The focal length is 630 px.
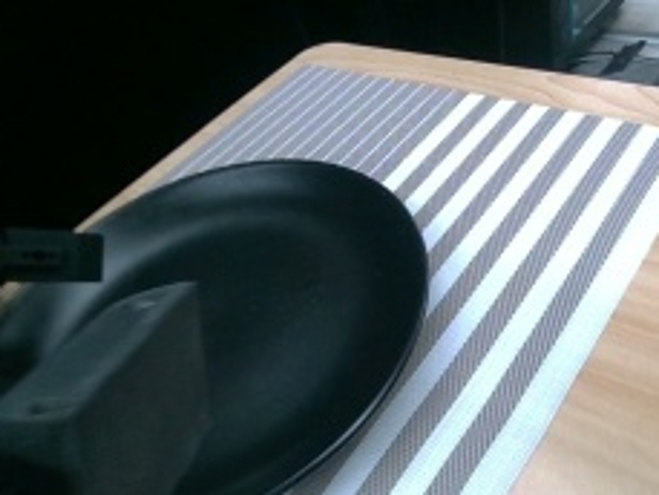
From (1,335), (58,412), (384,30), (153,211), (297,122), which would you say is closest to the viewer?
(58,412)

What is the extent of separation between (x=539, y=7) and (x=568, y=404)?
1.28 metres

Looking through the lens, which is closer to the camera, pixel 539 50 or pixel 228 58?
pixel 228 58

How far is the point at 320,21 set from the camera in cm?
144.0

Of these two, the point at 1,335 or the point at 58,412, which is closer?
the point at 58,412

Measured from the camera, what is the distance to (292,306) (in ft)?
0.98

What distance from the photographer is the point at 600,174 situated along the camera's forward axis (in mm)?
311

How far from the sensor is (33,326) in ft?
1.06

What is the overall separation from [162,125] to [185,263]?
926 millimetres

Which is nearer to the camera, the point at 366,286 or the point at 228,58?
the point at 366,286

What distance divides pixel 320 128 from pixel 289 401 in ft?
0.71

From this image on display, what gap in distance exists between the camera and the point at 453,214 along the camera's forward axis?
322 millimetres

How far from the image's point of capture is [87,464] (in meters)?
0.07

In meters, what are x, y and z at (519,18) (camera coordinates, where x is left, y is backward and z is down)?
(-0.404, -1.308, -0.485)

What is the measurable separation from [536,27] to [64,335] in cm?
128.8

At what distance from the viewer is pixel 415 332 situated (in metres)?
0.24

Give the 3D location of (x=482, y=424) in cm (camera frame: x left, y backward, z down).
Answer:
(-5.8, -23.1, 6.8)

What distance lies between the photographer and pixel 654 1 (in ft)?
5.59

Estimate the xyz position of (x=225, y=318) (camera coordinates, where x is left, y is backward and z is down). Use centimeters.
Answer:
(4.9, -30.6, 3.4)

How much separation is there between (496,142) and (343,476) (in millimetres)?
211

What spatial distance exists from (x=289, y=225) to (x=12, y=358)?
0.472ft

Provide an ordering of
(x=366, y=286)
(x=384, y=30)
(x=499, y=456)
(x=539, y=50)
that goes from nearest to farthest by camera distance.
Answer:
(x=499, y=456)
(x=366, y=286)
(x=539, y=50)
(x=384, y=30)

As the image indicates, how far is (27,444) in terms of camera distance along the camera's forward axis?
0.216 ft
